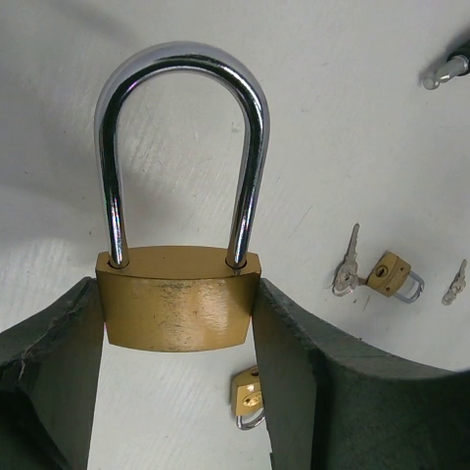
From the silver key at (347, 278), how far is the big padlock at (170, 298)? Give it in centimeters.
about 19.4cm
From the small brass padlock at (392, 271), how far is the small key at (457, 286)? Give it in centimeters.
about 14.0cm
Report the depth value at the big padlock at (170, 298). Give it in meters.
about 0.126m
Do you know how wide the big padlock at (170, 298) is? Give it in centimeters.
about 4.6cm
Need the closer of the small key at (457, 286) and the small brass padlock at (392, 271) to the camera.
the small brass padlock
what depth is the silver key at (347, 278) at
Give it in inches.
about 10.8in
